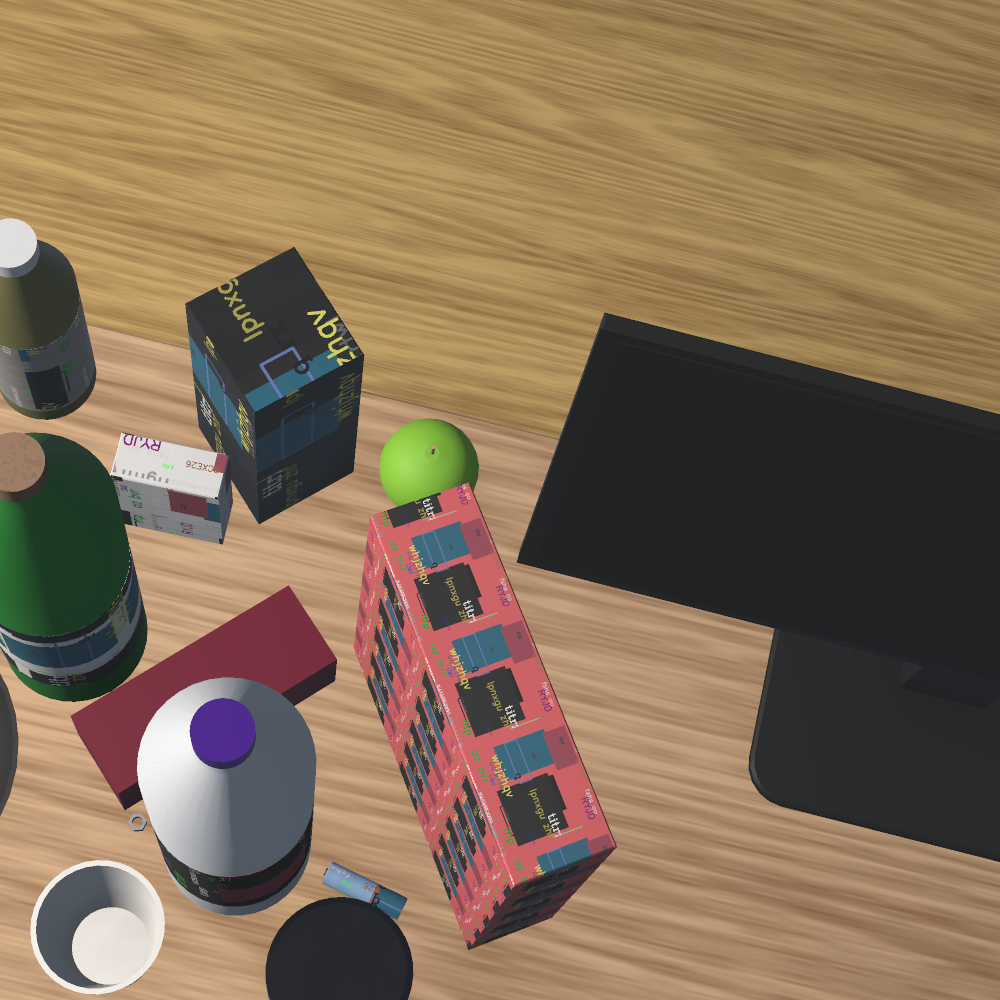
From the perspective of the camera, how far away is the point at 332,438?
1.25m

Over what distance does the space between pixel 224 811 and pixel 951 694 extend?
1.681 ft

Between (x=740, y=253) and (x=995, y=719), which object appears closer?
(x=995, y=719)

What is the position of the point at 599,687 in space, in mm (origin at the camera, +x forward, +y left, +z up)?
(1307, -62, -117)

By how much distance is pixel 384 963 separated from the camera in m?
1.21

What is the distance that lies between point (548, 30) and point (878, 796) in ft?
4.83

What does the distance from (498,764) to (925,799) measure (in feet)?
1.27

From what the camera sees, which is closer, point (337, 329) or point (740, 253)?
point (337, 329)

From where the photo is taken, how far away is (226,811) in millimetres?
1000

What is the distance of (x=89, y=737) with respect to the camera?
1.21 meters

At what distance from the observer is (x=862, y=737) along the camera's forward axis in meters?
1.30

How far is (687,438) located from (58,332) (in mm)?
417

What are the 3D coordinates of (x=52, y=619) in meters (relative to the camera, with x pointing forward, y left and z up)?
(1.097, 0.234, -0.063)

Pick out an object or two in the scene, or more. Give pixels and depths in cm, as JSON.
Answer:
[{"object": "box", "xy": [474, 719], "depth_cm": 102.2}]

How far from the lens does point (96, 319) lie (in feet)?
7.77

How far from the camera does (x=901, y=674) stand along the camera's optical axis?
131.6 cm

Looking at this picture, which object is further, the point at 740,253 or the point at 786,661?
the point at 740,253

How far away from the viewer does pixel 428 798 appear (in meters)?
1.19
